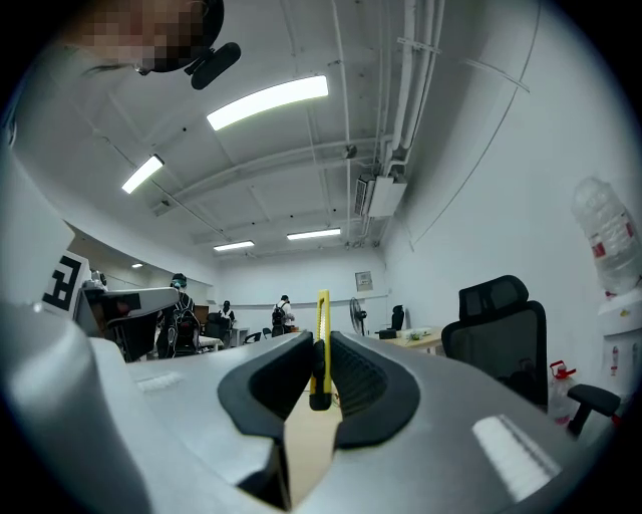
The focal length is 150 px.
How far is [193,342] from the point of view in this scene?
121.1 cm

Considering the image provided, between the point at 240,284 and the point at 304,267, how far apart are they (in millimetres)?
2380

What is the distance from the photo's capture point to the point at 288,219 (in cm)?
386.4

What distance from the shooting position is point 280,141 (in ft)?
6.67

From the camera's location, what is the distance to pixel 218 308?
4700mm

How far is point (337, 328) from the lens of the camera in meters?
4.20

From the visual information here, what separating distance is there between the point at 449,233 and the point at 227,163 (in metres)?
3.67

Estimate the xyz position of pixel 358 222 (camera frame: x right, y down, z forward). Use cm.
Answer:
(102.4, -89.4, 394.0)

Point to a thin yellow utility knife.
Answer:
(322, 341)

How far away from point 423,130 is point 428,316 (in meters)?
2.93

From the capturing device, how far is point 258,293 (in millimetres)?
4735

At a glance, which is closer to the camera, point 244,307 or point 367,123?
point 367,123

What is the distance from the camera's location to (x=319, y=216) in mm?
3810

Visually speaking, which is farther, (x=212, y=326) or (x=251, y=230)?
(x=251, y=230)

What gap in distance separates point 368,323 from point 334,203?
11.297 feet

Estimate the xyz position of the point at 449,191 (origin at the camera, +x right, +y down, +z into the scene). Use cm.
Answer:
(156.1, -77.7, 141.4)

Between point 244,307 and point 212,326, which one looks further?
point 244,307

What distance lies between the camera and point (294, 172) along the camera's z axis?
94.47 inches
